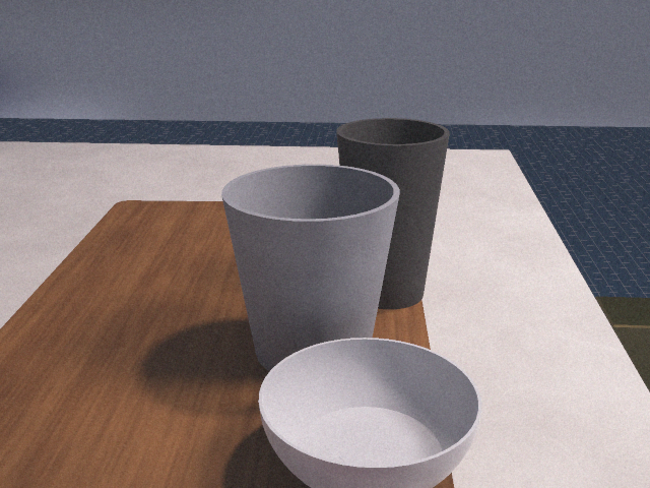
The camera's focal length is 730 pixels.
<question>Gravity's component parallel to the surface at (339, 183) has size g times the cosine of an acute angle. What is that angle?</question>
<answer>~8 deg</answer>
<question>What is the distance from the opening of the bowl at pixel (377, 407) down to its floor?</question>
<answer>~3.0 centimeters</answer>
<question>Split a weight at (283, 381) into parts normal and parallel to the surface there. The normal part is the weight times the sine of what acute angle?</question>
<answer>~14 deg</answer>
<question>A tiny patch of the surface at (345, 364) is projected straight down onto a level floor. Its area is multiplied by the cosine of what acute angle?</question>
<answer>~71 deg</answer>
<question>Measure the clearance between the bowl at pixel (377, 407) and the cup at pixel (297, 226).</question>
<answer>~1.5 centimeters</answer>
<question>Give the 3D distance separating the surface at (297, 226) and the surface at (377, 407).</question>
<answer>~9.6 centimeters</answer>
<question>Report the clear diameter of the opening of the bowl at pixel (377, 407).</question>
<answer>~9.1 centimeters</answer>
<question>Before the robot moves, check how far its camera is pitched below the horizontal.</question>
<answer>~23 deg</answer>
